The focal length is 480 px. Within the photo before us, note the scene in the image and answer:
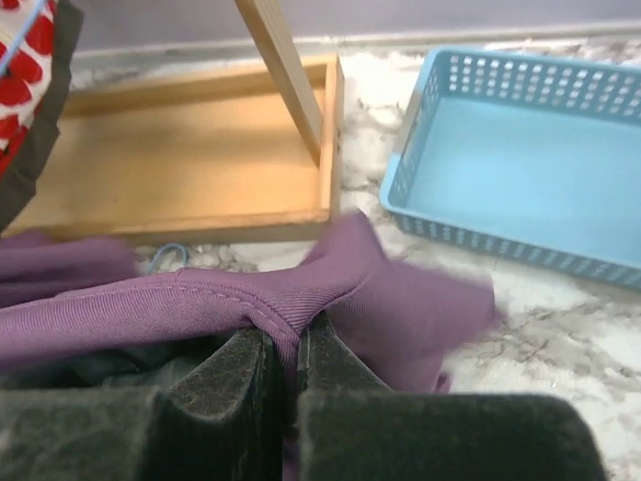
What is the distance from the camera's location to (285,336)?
0.106 meters

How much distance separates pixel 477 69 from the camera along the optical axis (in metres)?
0.548

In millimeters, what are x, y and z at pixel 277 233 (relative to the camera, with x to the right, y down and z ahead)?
(-51, -8, 571)

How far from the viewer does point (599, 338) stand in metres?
0.478

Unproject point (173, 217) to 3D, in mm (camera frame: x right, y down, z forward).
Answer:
(-199, -31, 639)

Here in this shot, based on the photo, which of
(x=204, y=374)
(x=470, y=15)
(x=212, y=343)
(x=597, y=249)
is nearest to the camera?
(x=204, y=374)

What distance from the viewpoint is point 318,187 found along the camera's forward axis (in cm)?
60.3

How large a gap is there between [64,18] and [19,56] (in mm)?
142

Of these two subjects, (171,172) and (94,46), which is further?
(94,46)

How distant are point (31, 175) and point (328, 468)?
2.199ft

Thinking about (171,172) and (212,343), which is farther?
(171,172)

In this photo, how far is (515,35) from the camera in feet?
2.083

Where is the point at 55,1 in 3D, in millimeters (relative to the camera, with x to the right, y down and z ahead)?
(-287, -258, 506)

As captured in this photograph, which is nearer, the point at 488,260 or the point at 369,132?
the point at 488,260

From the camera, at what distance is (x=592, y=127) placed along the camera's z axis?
1.810 ft

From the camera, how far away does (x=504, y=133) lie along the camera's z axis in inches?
22.59

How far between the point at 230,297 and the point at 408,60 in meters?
0.610

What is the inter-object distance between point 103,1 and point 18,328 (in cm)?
72.1

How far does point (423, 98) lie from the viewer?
0.537 metres

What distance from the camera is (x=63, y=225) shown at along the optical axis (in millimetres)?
623

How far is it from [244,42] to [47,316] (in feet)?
2.274

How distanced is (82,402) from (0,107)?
52.2 cm

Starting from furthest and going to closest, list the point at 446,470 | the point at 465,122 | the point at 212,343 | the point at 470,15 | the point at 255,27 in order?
the point at 470,15 > the point at 465,122 > the point at 255,27 > the point at 212,343 > the point at 446,470
